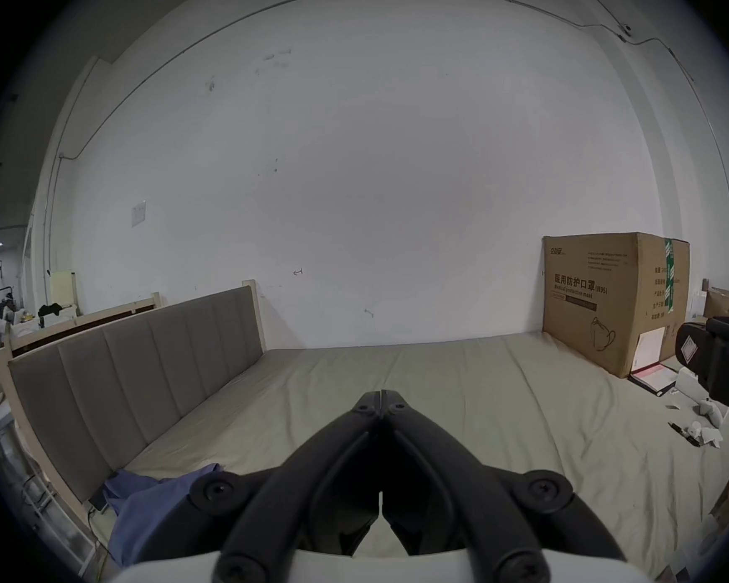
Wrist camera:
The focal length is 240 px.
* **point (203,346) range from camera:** 744 mm.
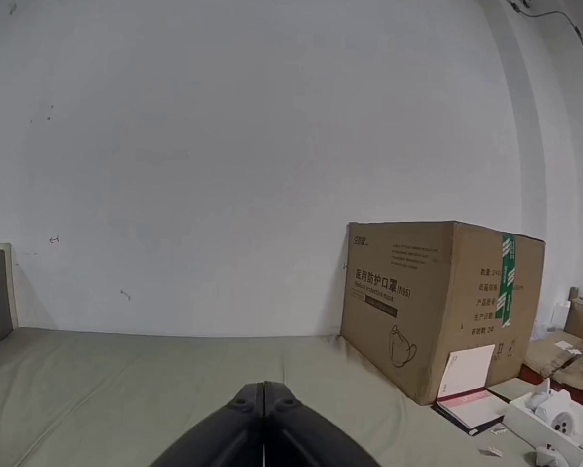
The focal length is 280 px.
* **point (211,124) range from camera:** 1056 mm.
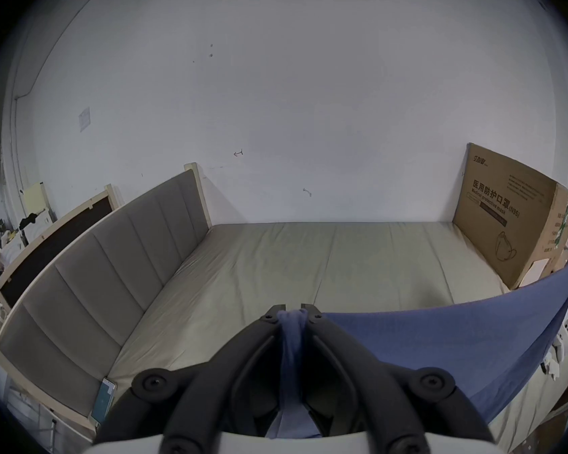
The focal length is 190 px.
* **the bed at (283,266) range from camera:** 731 mm.
